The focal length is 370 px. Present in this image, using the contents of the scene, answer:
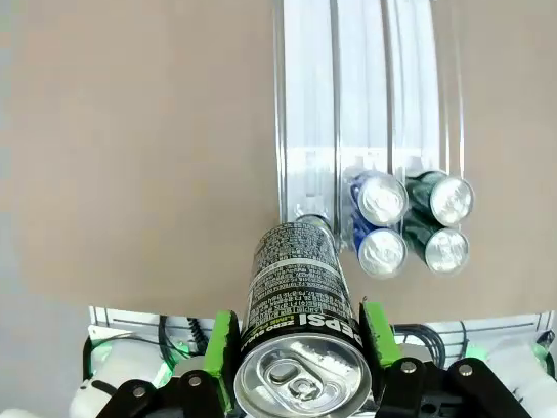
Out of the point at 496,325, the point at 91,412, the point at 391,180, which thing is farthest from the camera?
the point at 496,325

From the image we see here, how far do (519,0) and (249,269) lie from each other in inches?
24.27

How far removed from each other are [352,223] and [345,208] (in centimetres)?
4.7

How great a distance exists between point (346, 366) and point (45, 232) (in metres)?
0.62

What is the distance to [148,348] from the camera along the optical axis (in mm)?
710

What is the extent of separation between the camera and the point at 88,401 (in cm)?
51.4

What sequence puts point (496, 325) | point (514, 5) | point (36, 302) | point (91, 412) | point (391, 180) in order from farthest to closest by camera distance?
point (36, 302)
point (496, 325)
point (91, 412)
point (514, 5)
point (391, 180)

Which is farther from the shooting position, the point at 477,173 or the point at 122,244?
the point at 122,244

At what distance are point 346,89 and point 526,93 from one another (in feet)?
0.96

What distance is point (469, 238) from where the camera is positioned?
1.659ft

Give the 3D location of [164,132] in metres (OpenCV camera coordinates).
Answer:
(-0.166, -0.112, 0.516)

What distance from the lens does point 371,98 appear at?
1.581 feet

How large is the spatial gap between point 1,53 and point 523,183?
98.7cm

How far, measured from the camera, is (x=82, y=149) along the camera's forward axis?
1.741ft

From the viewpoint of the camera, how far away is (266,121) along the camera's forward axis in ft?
1.65

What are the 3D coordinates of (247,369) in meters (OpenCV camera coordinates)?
(-0.011, 0.055, 0.120)

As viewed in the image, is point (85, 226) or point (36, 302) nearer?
point (85, 226)

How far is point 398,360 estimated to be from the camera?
4.00 inches

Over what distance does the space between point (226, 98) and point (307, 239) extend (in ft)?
1.19

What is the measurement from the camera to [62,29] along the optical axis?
0.50 metres

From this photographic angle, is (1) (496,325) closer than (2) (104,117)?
No

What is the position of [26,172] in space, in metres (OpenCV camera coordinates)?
(-0.444, -0.066, 0.547)

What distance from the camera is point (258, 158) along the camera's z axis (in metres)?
0.51
